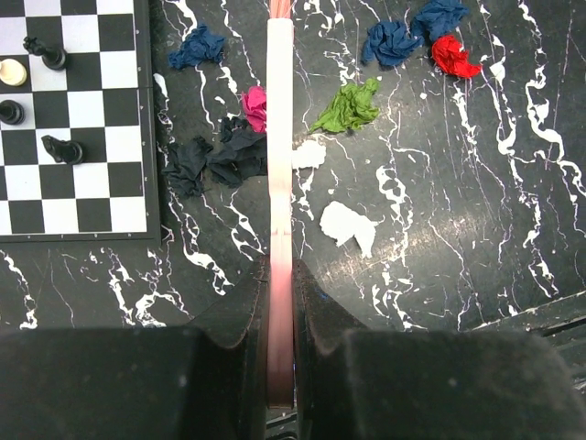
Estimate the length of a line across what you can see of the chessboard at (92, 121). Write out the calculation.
True span ≈ 13.1 cm
Opposite edges: (24, 121), (152, 121)
Span in pixels = 152 − 24 = 128 px
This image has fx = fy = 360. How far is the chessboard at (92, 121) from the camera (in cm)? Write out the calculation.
Distance from the camera = focal length × true span ÷ span in pixels = 360 × 13.1 ÷ 128 = 36.8 cm
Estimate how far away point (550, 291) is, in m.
0.386
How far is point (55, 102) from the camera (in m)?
0.355
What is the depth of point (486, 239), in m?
0.382
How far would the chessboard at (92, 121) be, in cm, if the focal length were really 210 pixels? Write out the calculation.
Distance from the camera = focal length × true span ÷ span in pixels = 210 × 13.1 ÷ 128 = 21.5 cm
